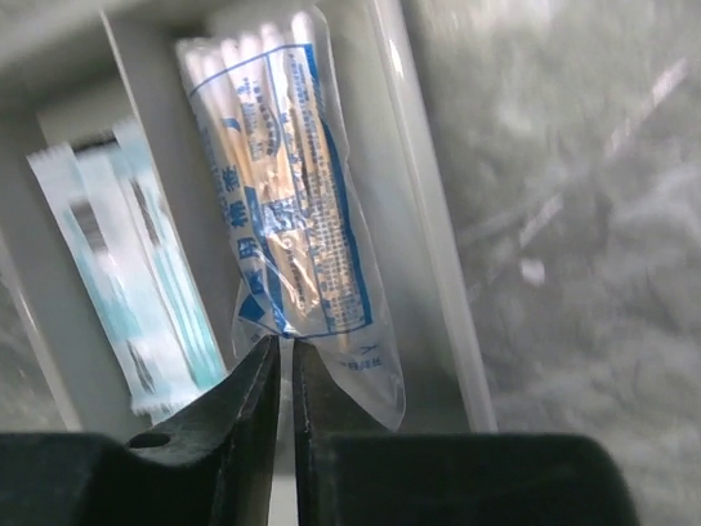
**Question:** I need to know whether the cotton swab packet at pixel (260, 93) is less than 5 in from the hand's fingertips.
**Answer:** yes

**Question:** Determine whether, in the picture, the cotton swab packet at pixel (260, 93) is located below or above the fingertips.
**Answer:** above

